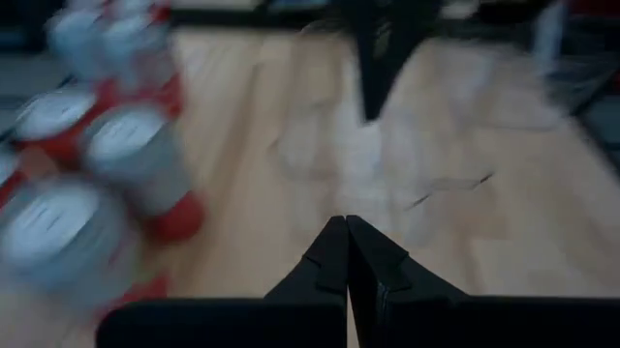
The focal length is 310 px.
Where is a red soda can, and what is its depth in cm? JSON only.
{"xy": [130, 151], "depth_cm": 22.3}
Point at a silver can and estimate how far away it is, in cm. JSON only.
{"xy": [70, 246], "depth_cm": 17.5}
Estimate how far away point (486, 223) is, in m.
0.327
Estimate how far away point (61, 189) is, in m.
0.198
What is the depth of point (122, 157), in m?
0.221
